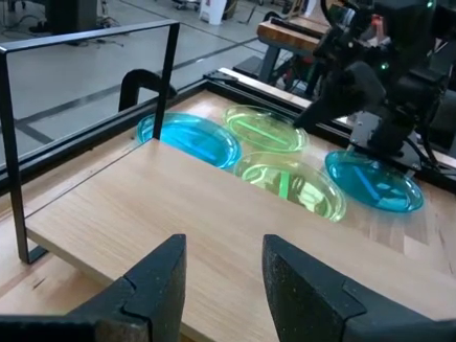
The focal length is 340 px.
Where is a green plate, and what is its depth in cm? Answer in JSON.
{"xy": [261, 129], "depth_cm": 61.5}
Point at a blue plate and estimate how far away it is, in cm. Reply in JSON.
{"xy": [373, 182], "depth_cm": 53.7}
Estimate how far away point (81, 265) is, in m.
0.253
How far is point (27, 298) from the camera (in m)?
0.264
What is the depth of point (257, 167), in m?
0.507
